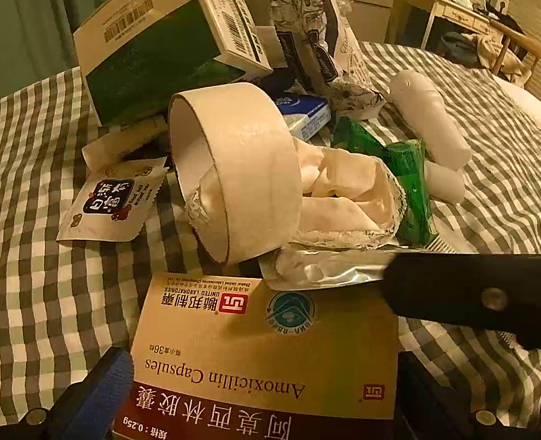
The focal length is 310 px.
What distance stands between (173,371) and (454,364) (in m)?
0.136

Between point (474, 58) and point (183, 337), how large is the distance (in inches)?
68.15

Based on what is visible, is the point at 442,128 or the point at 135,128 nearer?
the point at 135,128

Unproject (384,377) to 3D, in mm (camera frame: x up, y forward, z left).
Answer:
(-56, 94, -43)

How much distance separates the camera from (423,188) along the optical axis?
0.532 ft

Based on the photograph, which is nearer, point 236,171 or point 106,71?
point 236,171

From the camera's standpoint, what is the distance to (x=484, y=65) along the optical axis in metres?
1.089

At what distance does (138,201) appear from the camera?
15.8 centimetres

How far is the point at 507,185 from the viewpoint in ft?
0.690

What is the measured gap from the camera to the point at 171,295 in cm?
13.0

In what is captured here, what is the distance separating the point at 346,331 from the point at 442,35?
176.3cm

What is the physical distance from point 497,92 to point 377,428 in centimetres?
51.4

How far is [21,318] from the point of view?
0.115 metres

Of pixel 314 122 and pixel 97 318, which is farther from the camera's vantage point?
pixel 314 122

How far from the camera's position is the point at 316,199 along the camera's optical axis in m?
0.126

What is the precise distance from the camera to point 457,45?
3.827ft

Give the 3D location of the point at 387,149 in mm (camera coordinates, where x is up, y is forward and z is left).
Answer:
(39, 153, -63)

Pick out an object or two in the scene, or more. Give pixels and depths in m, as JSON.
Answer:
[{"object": "checked tablecloth", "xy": [40, 293], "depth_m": 0.125}]
